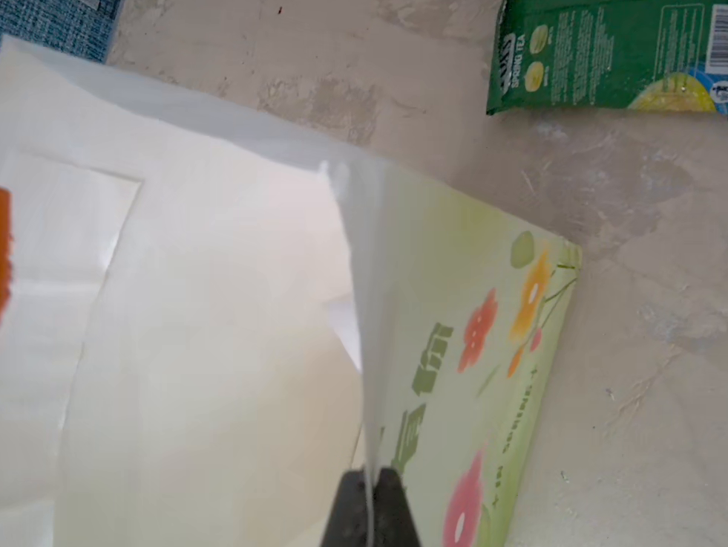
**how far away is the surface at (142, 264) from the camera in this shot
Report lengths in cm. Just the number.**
20.6

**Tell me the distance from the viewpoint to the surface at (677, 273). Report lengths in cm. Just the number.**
28.9

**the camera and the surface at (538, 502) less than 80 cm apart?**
Yes.

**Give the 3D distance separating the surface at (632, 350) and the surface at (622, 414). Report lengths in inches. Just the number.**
1.4

